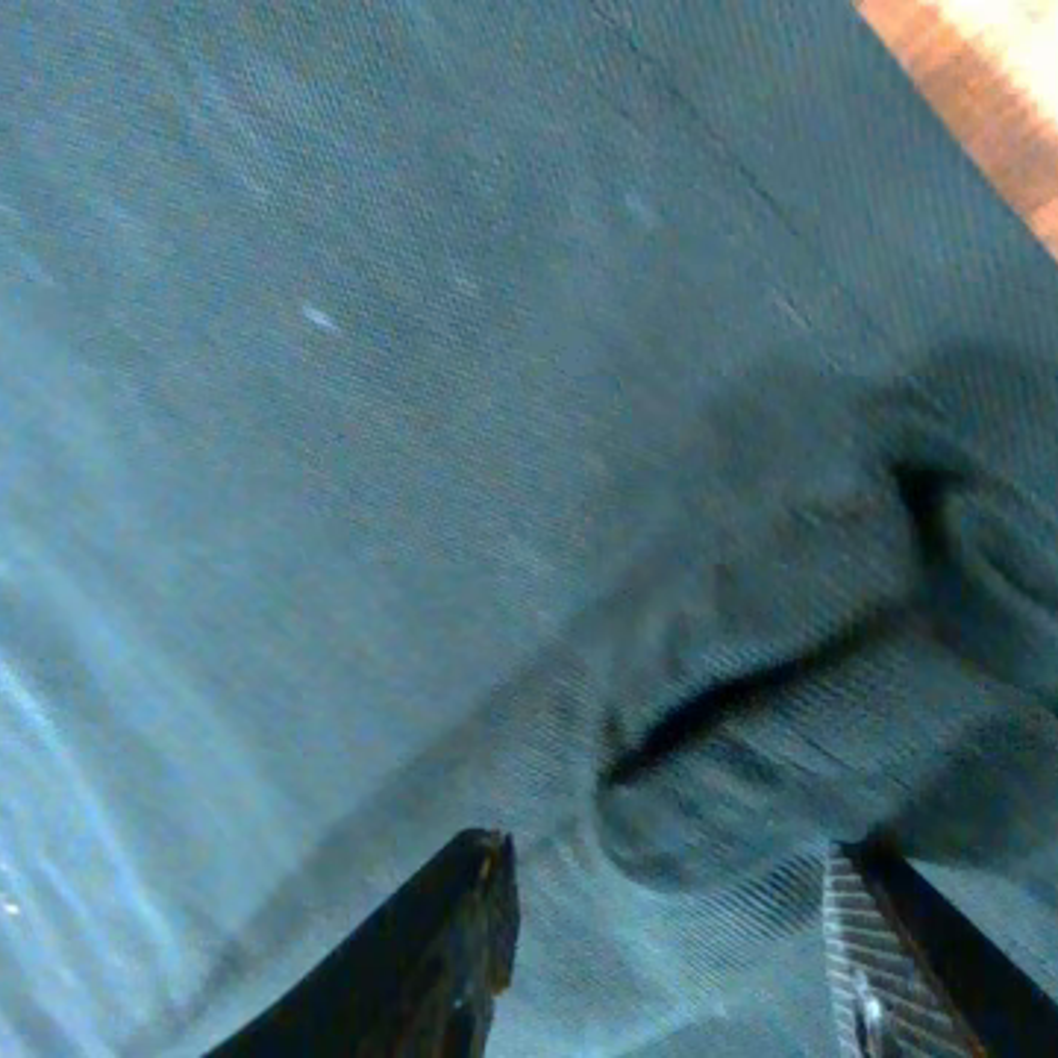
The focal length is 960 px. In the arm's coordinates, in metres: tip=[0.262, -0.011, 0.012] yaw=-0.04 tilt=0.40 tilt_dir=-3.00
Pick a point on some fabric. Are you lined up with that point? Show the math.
Fabric: at (454, 424)
Going straight down, the gripper lands at: (732, 756)
Error right in the picture ≈ -0.036 m
Error up in the picture ≈ 0.034 m
Picture right, in the arm's axes = (cos(yaw), sin(yaw)) = (cos(-0.04), sin(-0.04)) = (0.999, -0.040)
Picture up, in the arm's axes = (-sin(yaw), cos(yaw)) = (0.040, 0.999)
Move = error right * picture right + error up * picture up = -0.036 * (0.999, -0.040) + 0.034 * (0.040, 0.999) = (-0.035, 0.035) m
Goal = tip + move = (0.262, -0.011) + (-0.035, 0.035) = (0.227, 0.024) m
Length of the move = sqrt((-0.035)^2 + 0.035^2) = 0.049 m
Lined up (within 0.02 m)? 0.049 >= 0.02, so no
